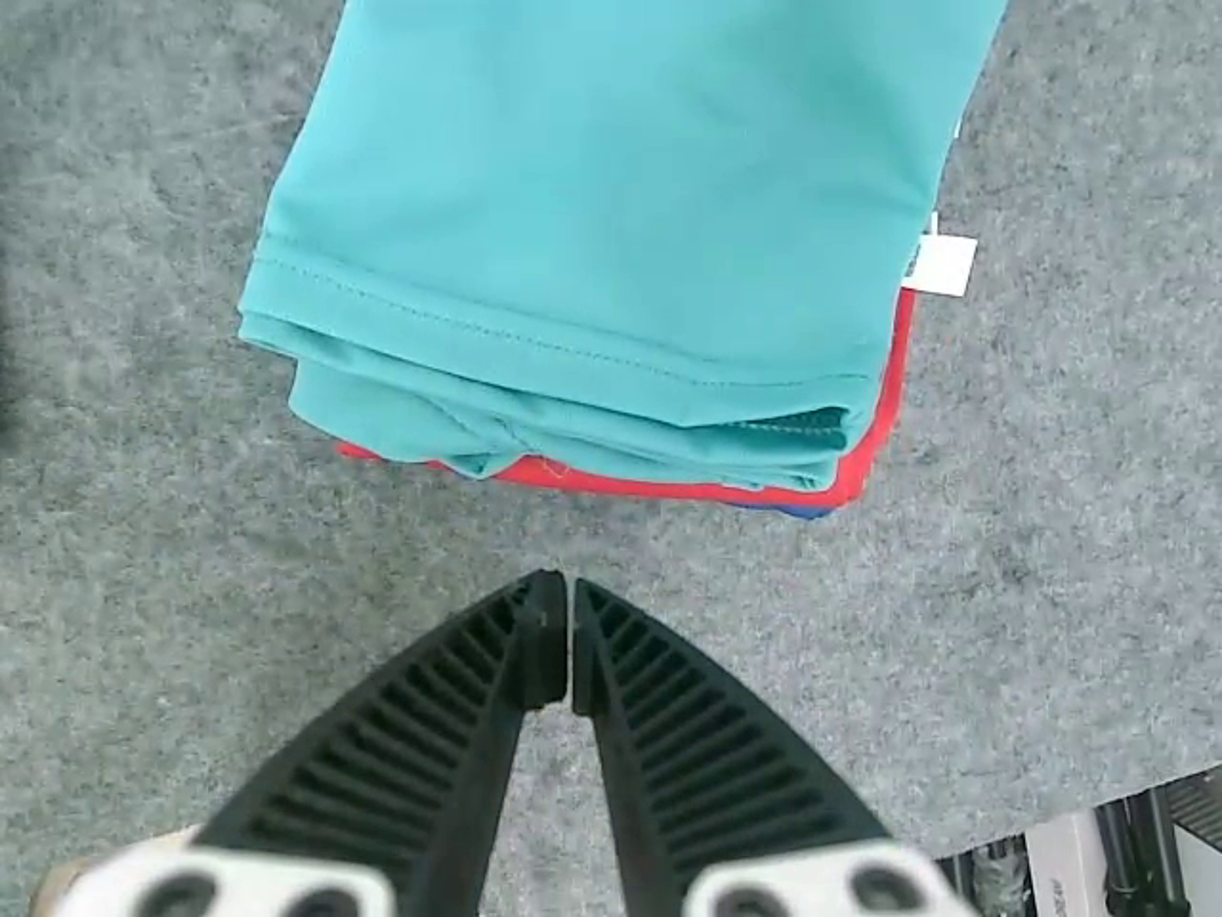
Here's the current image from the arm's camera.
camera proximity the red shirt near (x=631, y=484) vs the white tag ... the white tag
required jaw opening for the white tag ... 12 millimetres
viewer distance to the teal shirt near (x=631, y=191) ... 191 millimetres
